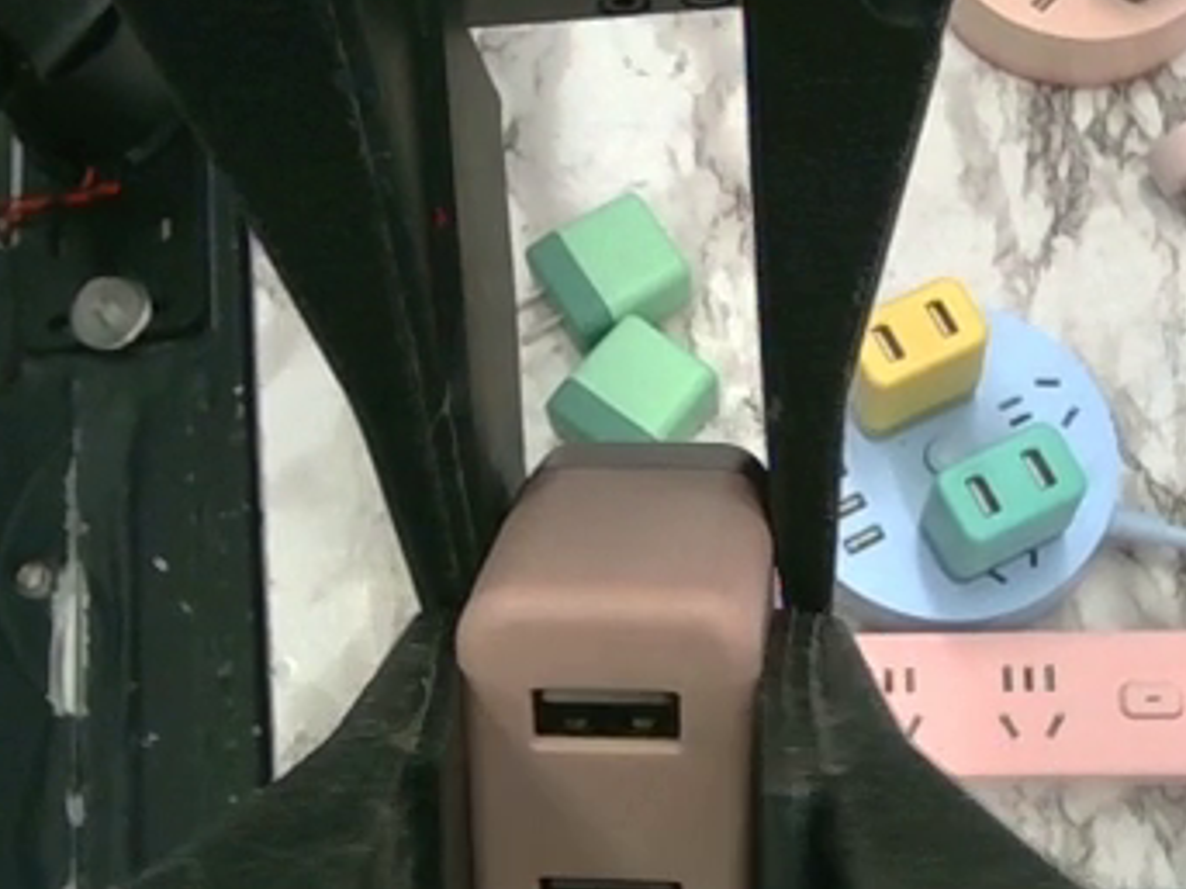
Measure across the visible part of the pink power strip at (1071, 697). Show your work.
Real span ~ 4.2 cm
Opposite edges: (1071, 634), (1071, 776)
Span in pixels = 776 - 634 = 142 px
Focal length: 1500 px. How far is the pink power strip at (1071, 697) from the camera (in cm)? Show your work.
Distance = focal length * real span / span in pixels = 1500 * 4.2 / 142 = 44.4 cm
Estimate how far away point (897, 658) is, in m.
0.458
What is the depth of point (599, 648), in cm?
12.3
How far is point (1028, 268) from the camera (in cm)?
53.3
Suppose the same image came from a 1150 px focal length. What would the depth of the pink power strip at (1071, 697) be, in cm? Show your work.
Distance = focal length * real span / span in pixels = 1150 * 4.2 / 142 = 34.0 cm
